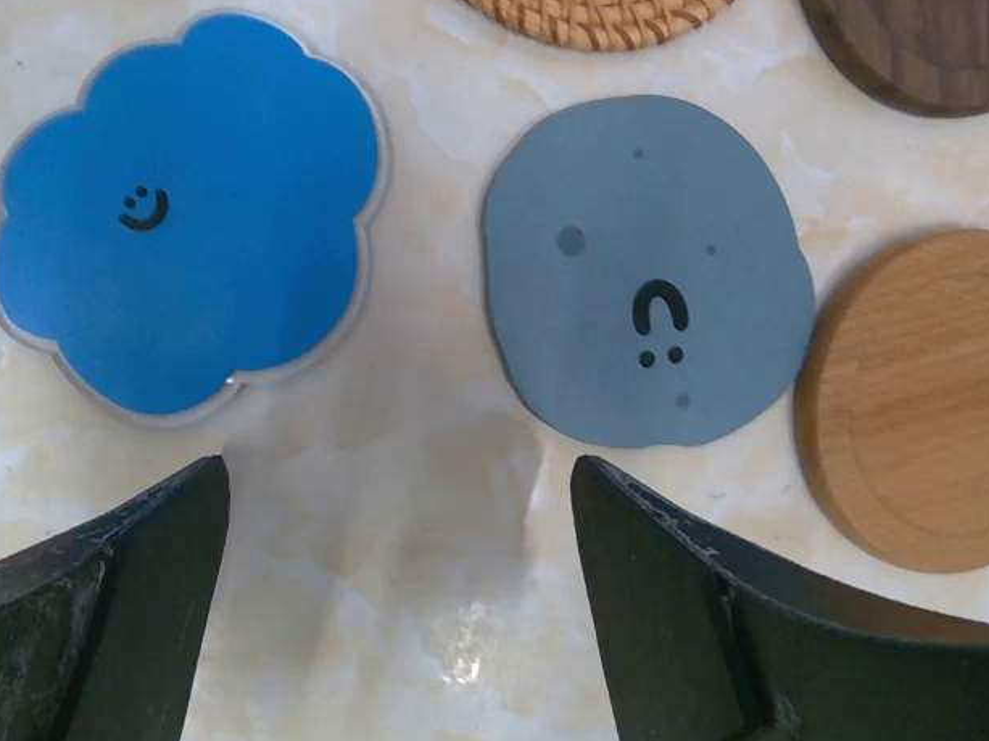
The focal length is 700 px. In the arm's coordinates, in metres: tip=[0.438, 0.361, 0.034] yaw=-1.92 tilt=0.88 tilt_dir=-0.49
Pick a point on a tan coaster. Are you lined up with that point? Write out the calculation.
Tan coaster: pixel (951, 376)
Going straight down, the gripper lands at: (392, 463)
Offset right in the picture: about 0.147 m
Offset up in the picture: about 0.020 m
Picture right, in the arm's axes = (cos(yaw), sin(yaw)) = (cos(-1.92), sin(-1.92)) = (-0.342, -0.940)
Picture up, in the arm's axes = (-sin(yaw), cos(yaw)) = (0.940, -0.342)
Move = offset right * picture right + offset up * picture up = 0.147 * (-0.342, -0.940) + 0.020 * (0.940, -0.342) = (-0.031, -0.145) m
New position = tip + move = (0.438, 0.361) + (-0.031, -0.145) = (0.407, 0.216) m
Length of the move = sqrt((-0.031)^2 + (-0.145)^2) = 0.148 m
Lined up (within 0.02 m)? 0.148 >= 0.02, so no
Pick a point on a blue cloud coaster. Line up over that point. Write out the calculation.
Blue cloud coaster: pixel (187, 190)
Going straight down, the gripper lands at: (392, 463)
Offset right in the picture: about -0.045 m
Offset up in the picture: about 0.058 m
Picture right, in the arm's axes = (cos(yaw), sin(yaw)) = (cos(-1.92), sin(-1.92)) = (-0.342, -0.940)
Picture up, in the arm's axes = (-sin(yaw), cos(yaw)) = (0.940, -0.342)
Move = offset right * picture right + offset up * picture up = -0.045 * (-0.342, -0.940) + 0.058 * (0.940, -0.342) = (0.070, 0.022) m
New position = tip + move = (0.438, 0.361) + (0.070, 0.022) = (0.508, 0.383) m
Length of the move = sqrt(0.070^2 + 0.022^2) = 0.073 m
Lined up already (within 0.02 m)? 0.073 >= 0.02, so no
